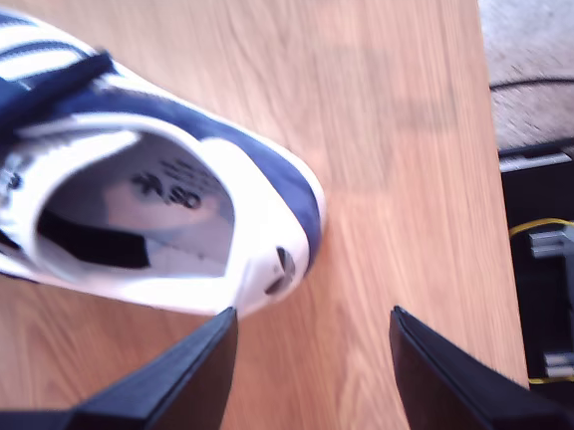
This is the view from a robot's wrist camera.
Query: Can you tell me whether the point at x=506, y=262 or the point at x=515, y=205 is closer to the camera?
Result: point at x=506, y=262
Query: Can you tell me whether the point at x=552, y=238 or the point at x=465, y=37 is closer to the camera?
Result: point at x=465, y=37
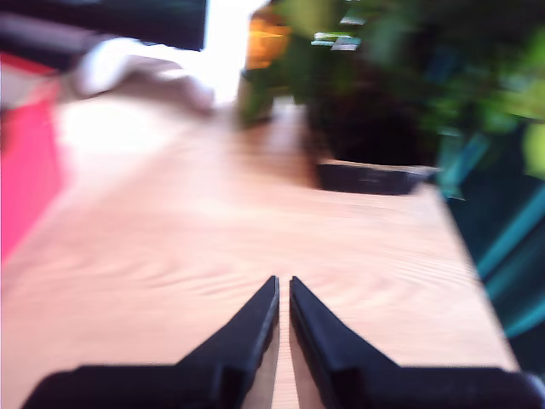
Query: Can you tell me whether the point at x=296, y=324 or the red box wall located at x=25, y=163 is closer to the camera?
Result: point at x=296, y=324
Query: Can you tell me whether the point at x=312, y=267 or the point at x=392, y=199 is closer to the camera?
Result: point at x=312, y=267
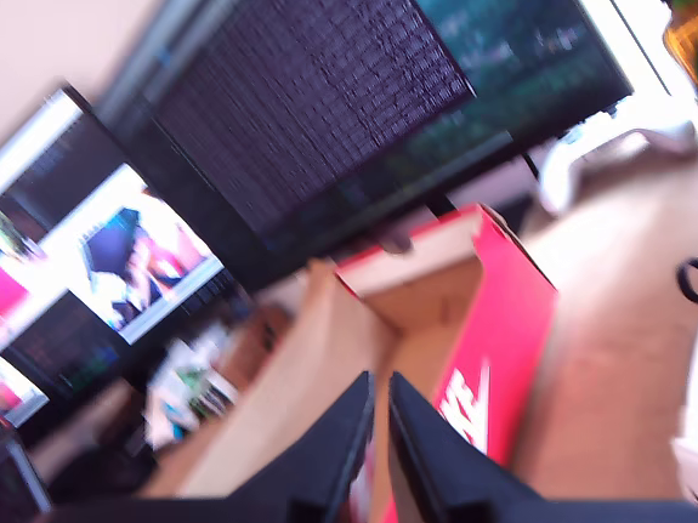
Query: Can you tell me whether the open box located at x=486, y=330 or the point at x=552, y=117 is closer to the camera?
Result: open box located at x=486, y=330
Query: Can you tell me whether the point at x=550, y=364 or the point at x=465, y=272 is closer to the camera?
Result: point at x=550, y=364
